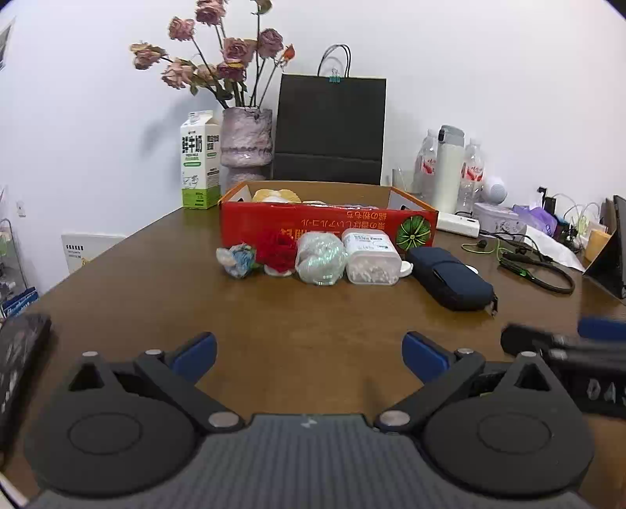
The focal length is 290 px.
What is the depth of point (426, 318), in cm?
28.1
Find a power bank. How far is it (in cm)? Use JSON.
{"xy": [457, 227], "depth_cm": 56.0}
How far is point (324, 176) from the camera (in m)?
0.666
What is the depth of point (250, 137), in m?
0.635
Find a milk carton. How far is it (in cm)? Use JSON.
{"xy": [197, 158], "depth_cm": 59.9}
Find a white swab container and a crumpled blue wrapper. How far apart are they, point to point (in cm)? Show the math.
White swab container: pixel (370, 257), depth ≈ 33.3 cm
Crumpled blue wrapper: pixel (238, 260), depth ≈ 33.2 cm
Gap in the image plane ≈ 15.2 cm
Depth gap = 33.3 − 33.2 = 0.1 cm
Distance = √(gap in the image plane² + depth gap²) = √(15.2² + 0.1²) = 15.2 cm
